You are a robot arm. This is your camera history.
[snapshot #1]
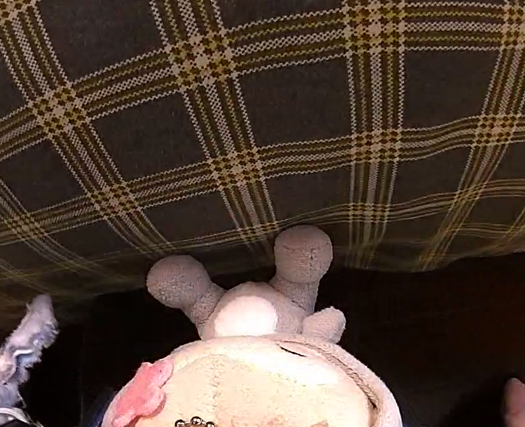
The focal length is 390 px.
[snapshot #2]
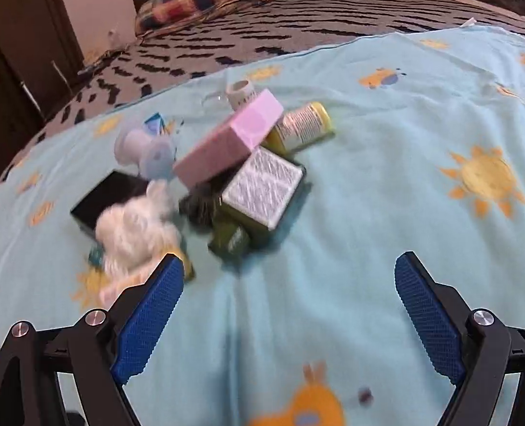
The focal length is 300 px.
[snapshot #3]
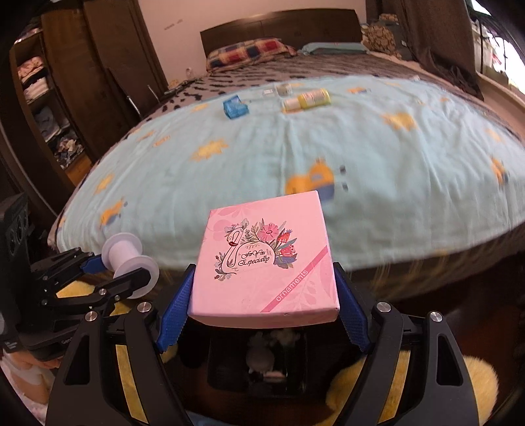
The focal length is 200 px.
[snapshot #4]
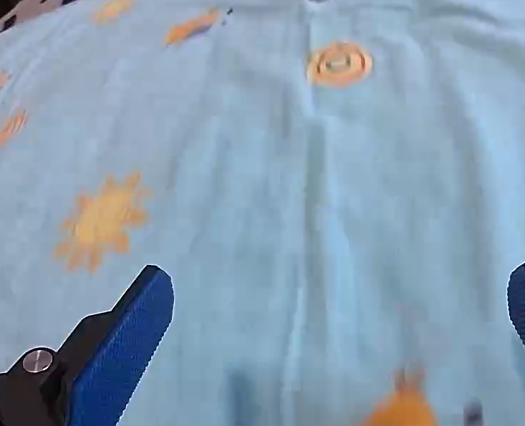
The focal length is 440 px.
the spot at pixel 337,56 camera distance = 10.3 inches
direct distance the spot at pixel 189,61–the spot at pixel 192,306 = 8.2 inches
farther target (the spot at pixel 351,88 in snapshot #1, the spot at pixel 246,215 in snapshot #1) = The spot at pixel 246,215 in snapshot #1
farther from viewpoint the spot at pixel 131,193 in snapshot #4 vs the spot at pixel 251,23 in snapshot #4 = The spot at pixel 251,23 in snapshot #4
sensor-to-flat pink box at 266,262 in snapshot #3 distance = 3.9 inches
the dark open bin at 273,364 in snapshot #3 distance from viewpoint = 17.5 inches
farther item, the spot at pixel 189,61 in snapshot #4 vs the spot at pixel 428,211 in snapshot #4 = The spot at pixel 189,61 in snapshot #4
